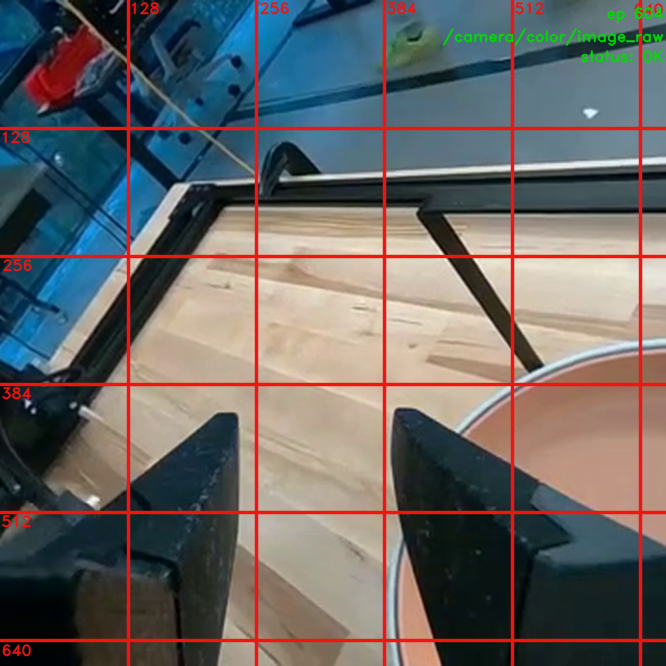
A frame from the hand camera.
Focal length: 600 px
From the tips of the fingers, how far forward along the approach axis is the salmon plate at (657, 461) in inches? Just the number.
3.8
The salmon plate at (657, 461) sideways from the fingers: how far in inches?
right: 5.5
